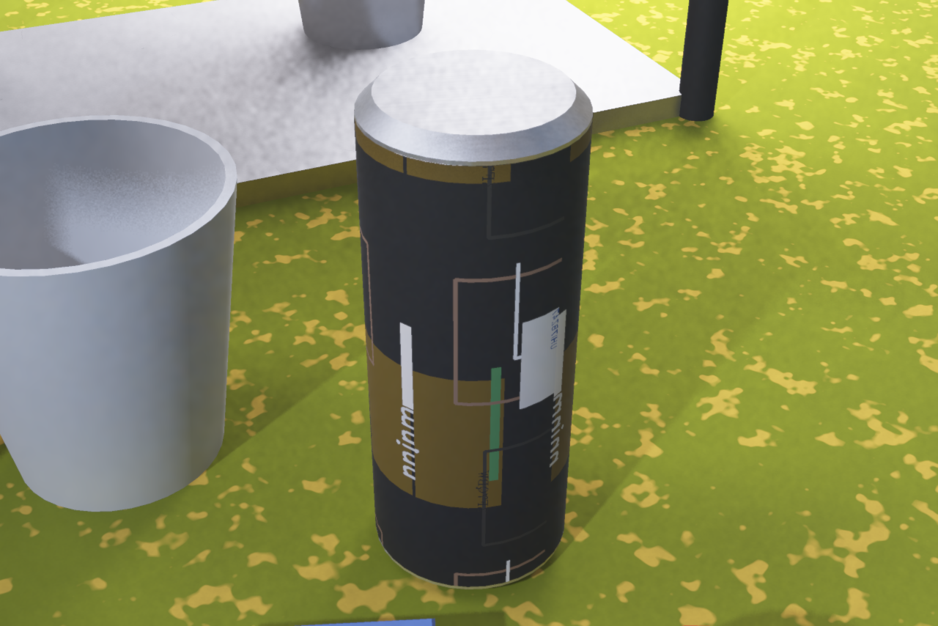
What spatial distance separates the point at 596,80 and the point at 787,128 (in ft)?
0.299

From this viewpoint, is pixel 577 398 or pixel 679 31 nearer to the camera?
pixel 577 398

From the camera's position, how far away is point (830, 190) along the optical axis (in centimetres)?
50.4

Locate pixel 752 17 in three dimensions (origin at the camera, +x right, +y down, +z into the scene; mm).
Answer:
(157, -164, 667)

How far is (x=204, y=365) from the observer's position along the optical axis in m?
0.334

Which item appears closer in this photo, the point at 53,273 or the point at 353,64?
the point at 53,273

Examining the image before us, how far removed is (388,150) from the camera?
0.251 m

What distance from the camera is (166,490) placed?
1.144 ft

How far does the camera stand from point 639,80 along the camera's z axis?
0.570 metres

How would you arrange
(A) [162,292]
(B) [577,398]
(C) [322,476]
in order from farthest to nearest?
(B) [577,398]
(C) [322,476]
(A) [162,292]

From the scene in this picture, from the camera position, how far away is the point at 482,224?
254mm

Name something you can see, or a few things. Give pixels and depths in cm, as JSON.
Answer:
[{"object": "cup", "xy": [119, 325], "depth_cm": 30.1}]

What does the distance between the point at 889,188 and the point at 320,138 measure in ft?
0.794

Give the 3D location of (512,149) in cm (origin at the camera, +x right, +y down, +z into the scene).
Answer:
(0.9, -3.4, 24.6)

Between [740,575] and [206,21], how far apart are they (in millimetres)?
430

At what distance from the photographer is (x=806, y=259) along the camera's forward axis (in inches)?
18.11

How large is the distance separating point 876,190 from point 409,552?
0.289 metres

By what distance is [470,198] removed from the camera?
0.250 m
